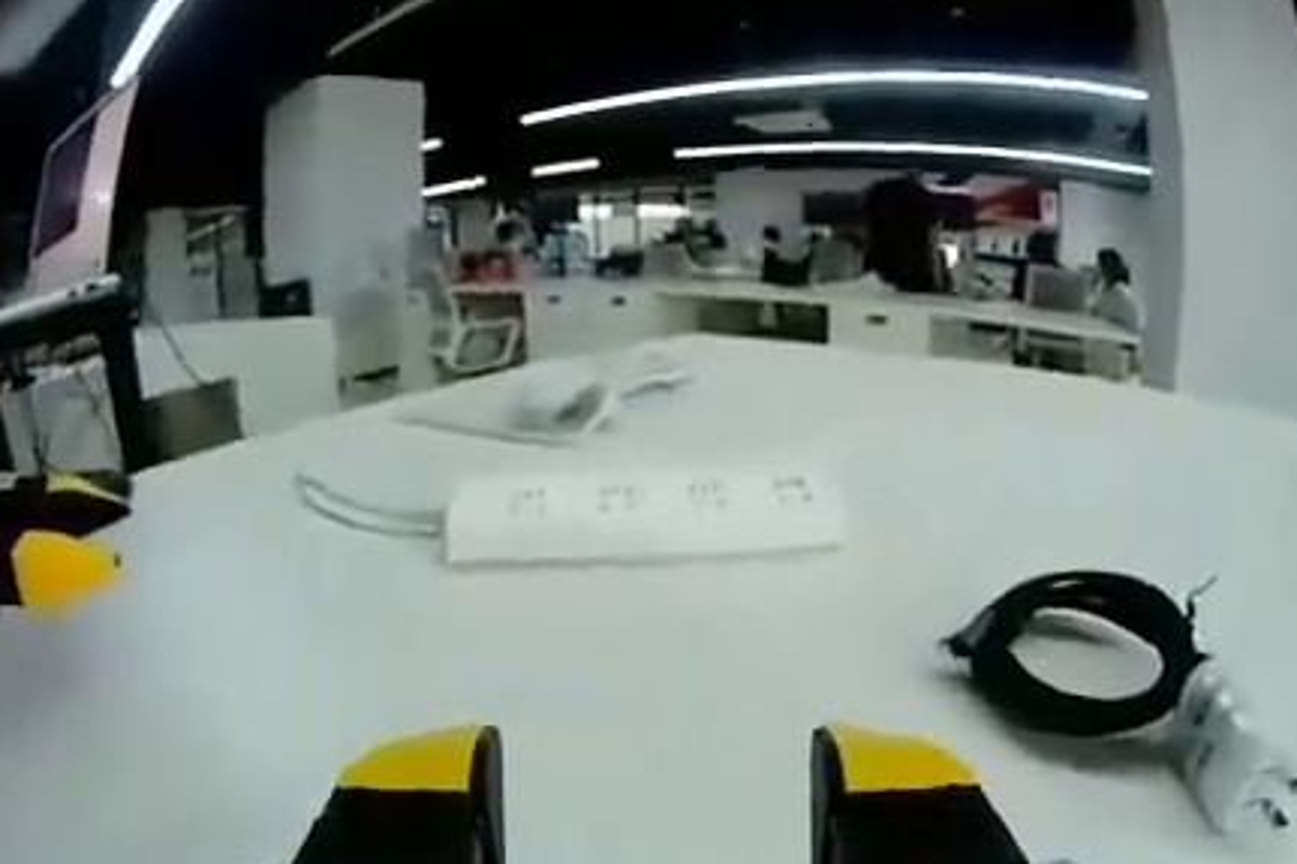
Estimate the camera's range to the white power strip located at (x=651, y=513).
Maybe 31.3 cm.
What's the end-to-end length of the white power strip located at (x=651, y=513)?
Roughly 19.9 cm at its longest.
